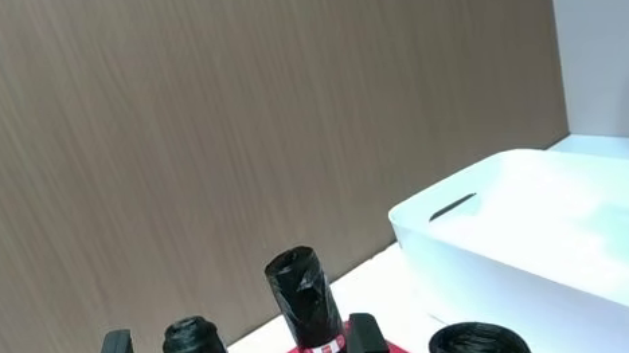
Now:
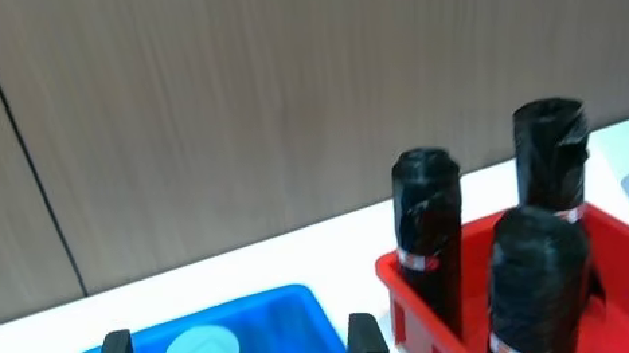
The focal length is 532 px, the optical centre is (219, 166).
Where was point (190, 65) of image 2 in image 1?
out of view
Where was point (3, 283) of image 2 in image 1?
out of view
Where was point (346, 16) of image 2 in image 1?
[140, 197]
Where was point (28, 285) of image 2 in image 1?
out of view
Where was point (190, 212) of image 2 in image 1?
out of view
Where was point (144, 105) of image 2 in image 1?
out of view
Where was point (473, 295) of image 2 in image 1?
out of view
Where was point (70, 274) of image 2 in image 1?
out of view
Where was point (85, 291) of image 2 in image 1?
out of view
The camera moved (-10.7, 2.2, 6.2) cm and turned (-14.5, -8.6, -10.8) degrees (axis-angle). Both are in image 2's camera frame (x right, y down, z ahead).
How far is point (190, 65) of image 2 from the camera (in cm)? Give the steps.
In image 1: out of view, so can't triangulate
Estimated depth ≈ 46.2 cm
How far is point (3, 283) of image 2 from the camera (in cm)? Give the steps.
In image 1: out of view, so can't triangulate
Estimated depth ≈ 50.2 cm
